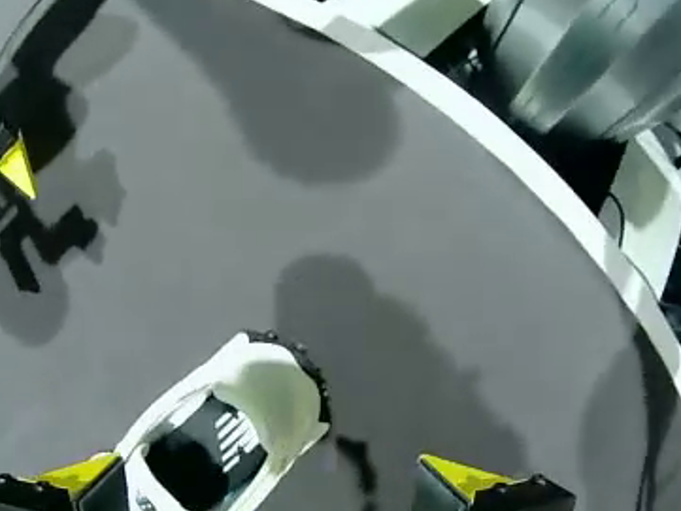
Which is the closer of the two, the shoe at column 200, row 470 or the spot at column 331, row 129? Pretty sure it's the shoe at column 200, row 470.
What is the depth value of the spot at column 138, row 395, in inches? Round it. Close to 10 in.
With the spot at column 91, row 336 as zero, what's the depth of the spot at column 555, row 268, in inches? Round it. The spot at column 555, row 268 is 2 in farther back.
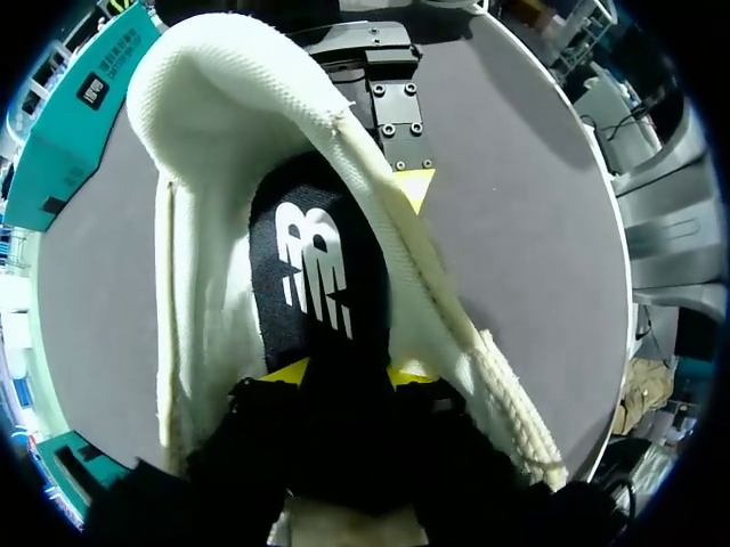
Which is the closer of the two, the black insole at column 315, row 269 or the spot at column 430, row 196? Pretty sure it's the black insole at column 315, row 269.
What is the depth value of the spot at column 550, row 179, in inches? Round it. Close to 6 in.
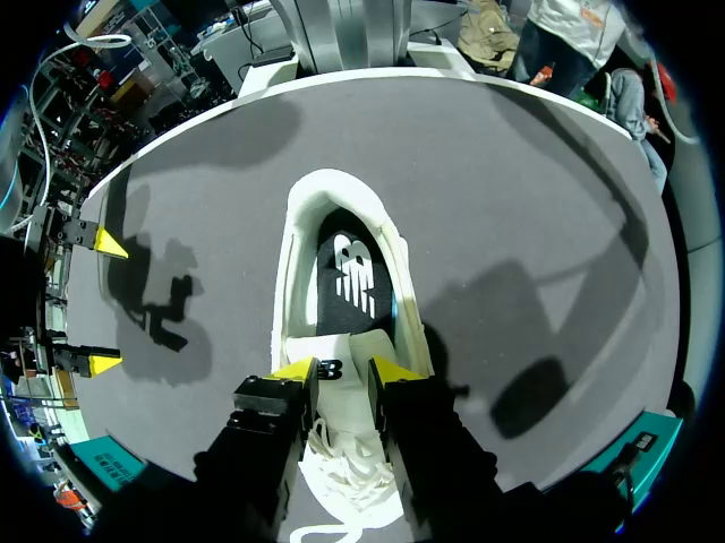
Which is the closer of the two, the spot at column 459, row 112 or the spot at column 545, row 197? Pretty sure it's the spot at column 545, row 197.
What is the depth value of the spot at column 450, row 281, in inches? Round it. Close to 8 in.
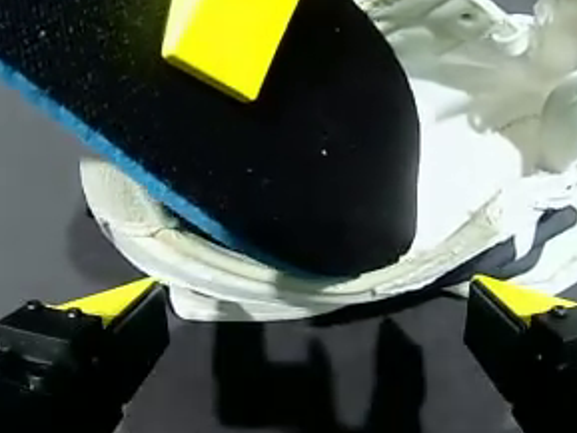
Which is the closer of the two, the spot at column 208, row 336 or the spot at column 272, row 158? Pretty sure it's the spot at column 272, row 158.
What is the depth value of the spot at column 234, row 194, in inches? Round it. Close to 3 in.
